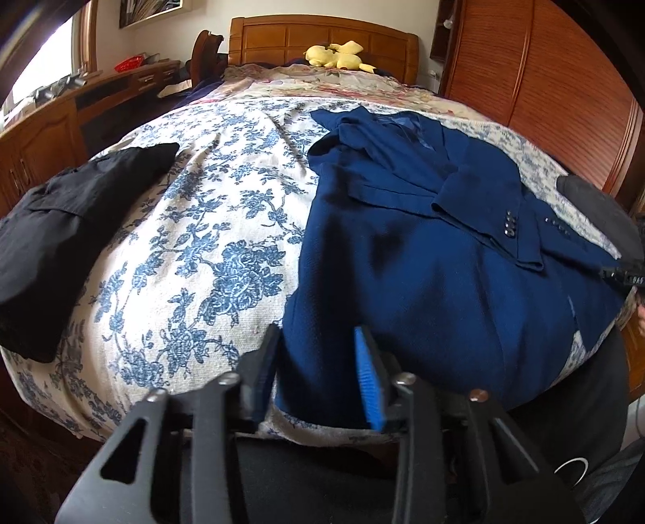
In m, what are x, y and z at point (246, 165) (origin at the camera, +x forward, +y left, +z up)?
(0.294, 0.096, 0.133)

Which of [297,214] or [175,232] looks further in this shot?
[297,214]

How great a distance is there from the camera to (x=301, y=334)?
0.109 meters

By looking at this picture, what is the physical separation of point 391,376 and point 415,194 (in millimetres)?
222

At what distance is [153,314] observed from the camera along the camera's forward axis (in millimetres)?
123

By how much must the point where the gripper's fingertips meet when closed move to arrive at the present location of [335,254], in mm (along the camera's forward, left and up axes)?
(19, -9, 42)

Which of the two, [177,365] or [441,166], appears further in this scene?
[441,166]

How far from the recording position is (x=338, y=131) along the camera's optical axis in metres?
0.325

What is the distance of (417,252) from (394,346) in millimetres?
80

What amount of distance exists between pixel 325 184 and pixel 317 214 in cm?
5.2

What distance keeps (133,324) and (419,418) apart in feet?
0.520

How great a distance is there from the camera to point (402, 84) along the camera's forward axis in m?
1.505

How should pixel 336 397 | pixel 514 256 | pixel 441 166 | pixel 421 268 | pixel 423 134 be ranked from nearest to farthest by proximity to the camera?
pixel 336 397
pixel 421 268
pixel 514 256
pixel 441 166
pixel 423 134

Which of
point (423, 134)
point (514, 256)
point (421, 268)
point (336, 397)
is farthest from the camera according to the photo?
point (423, 134)

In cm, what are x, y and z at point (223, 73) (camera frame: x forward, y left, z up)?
(107.0, 58.8, 118.0)

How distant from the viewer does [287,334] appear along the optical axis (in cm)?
11.1

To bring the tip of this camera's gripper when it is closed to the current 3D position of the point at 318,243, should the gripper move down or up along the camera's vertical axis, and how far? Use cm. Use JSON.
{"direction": "up", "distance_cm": 4.9}

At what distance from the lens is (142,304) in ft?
0.415

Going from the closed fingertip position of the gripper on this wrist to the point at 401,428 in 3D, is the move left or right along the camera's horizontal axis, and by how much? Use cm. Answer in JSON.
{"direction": "right", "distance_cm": 2.4}

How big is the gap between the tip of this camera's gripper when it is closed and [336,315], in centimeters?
1.6

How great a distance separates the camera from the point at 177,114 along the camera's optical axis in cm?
53.3

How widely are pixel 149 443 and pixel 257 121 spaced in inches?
20.66

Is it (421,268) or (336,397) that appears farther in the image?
(421,268)

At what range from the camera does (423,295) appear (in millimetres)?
144

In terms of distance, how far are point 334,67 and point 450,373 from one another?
1814 mm

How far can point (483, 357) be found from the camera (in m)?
0.124

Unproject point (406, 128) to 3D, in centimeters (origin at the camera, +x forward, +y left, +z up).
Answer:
(42.8, -17.7, 28.5)
